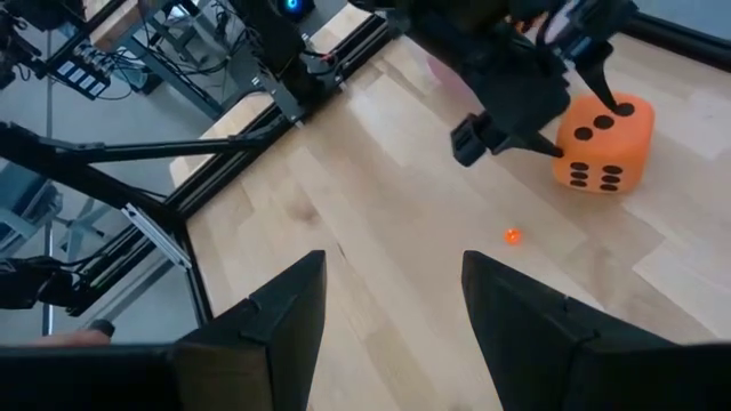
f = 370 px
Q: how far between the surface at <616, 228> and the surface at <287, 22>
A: 52.9 cm.
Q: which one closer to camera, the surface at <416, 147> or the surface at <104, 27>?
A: The surface at <416, 147>.
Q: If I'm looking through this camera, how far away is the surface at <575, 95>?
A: 47.6 cm.
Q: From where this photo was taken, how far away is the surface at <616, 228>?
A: 39.0 cm.
